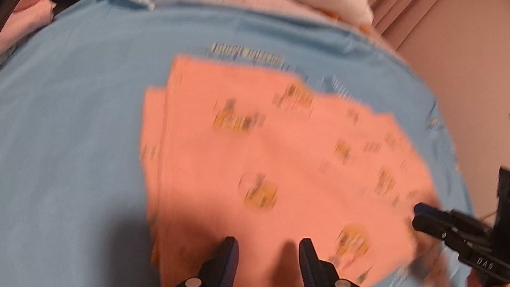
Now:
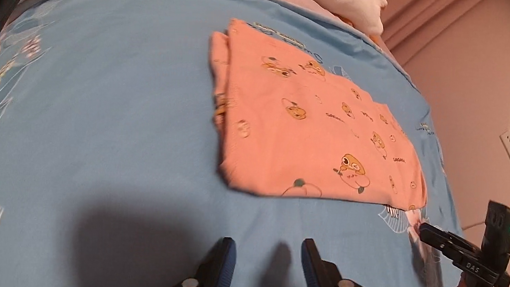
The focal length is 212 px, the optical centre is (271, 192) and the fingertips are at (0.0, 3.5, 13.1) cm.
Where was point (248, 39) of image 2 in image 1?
[196, 83]
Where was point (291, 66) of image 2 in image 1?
[259, 107]
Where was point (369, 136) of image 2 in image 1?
[374, 182]
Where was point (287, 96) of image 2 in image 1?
[249, 169]
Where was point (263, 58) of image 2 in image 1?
[217, 108]
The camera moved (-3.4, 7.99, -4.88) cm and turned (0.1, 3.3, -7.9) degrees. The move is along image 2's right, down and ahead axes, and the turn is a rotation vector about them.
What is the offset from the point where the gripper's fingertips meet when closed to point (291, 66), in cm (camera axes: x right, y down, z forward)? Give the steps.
Match in image 1: (259, 107)
Lens distortion: too large to triangulate
Depth by eye ~ 22.2 cm
Right of the camera ~ 2.4 cm
Down from the camera ~ -15.0 cm
From the fingertips = (right, down, depth) - fingertips = (2.4, -15.0, 22.2) - (0.0, 3.5, 13.1) = (2.4, -18.5, 9.1) cm
Between the fingers? no
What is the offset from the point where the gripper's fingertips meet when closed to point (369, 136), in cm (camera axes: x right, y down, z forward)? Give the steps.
Match in image 1: (374, 182)
Lens distortion: too large to triangulate
Depth by eye ~ 24.0 cm
Right of the camera ~ 12.3 cm
Down from the camera ~ -6.9 cm
From the fingertips = (right, down, depth) - fingertips = (12.3, -6.9, 24.0) - (0.0, 3.5, 13.1) = (12.3, -10.4, 10.9) cm
Between the fingers? no
